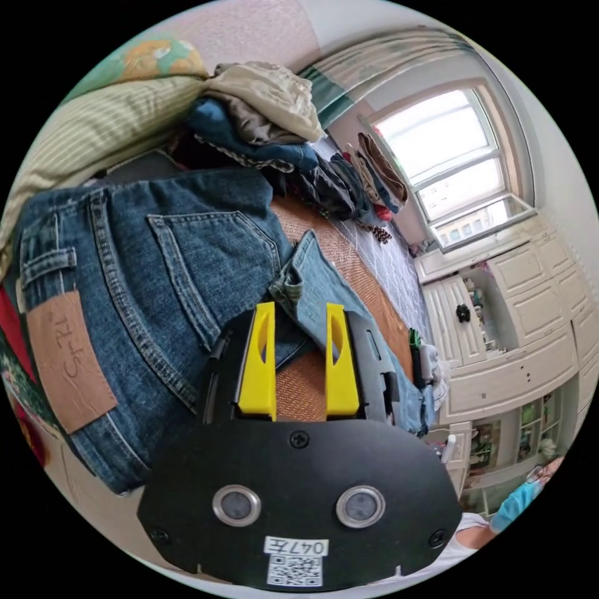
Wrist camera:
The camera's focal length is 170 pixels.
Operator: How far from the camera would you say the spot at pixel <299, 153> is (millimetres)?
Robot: about 294 millimetres
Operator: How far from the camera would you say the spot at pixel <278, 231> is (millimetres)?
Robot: about 356 millimetres
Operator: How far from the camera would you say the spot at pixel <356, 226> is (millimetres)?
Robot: about 935 millimetres
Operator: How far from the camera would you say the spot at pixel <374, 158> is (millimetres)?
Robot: about 721 millimetres
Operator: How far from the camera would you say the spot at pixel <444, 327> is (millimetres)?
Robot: about 1849 millimetres
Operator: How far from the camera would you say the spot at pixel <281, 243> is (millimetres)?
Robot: about 348 millimetres
